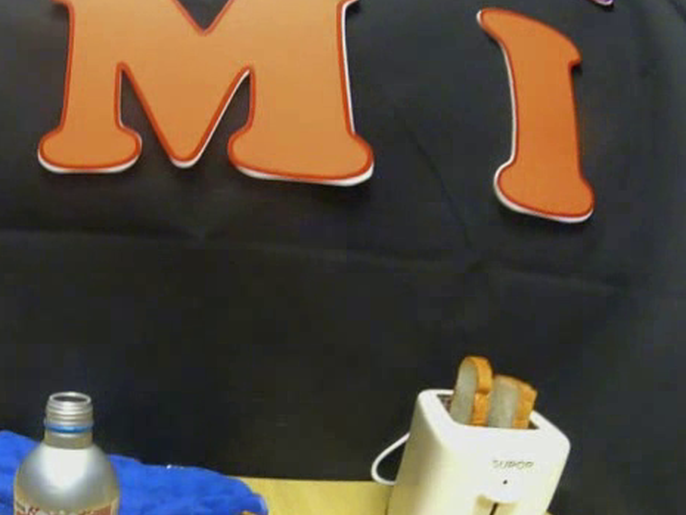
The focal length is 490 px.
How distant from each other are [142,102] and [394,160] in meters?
0.293

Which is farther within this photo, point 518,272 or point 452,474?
point 518,272

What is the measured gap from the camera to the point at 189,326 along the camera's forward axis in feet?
1.562

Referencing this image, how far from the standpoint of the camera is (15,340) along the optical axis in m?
0.430

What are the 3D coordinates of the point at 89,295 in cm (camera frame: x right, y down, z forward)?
(-26.8, 4.4, 45.1)

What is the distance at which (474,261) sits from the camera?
0.577 metres

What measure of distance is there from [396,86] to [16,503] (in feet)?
1.971

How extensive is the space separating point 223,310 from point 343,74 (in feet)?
1.122

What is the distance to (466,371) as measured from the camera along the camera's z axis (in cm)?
43.3

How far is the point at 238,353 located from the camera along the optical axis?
49.1cm

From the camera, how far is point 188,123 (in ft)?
1.573

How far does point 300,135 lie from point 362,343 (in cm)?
26.4

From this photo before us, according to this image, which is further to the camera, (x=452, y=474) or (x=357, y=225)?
(x=357, y=225)

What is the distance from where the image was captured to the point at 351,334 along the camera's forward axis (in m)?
0.526

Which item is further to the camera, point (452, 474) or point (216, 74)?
point (216, 74)

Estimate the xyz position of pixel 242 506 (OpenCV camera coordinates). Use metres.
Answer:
(-0.070, 0.250, 0.367)

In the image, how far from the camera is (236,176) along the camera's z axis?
49.0cm

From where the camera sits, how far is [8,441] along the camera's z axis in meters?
0.350

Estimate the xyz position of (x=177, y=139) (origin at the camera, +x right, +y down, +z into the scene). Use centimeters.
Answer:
(-16.5, -14.7, 47.5)

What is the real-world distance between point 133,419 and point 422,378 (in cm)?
34.5

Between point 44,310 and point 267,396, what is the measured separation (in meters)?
0.276
